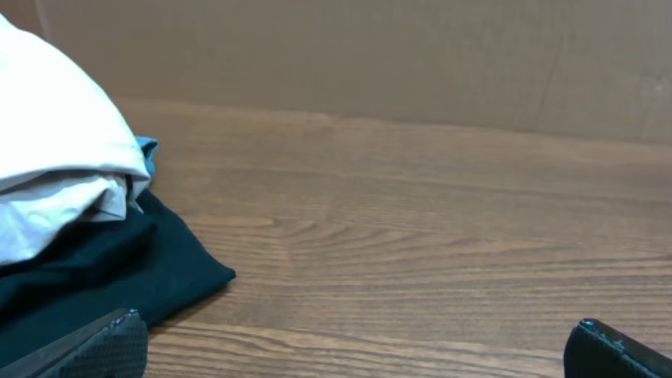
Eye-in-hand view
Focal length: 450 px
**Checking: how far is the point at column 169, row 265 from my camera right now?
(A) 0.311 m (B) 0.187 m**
A

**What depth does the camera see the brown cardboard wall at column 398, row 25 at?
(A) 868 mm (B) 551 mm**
B

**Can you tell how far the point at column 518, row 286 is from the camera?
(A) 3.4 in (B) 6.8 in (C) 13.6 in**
C

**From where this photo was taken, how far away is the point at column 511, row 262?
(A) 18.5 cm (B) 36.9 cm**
B

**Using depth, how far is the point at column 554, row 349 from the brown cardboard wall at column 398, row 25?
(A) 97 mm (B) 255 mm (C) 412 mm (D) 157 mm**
C

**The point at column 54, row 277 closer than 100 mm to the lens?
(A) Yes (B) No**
B

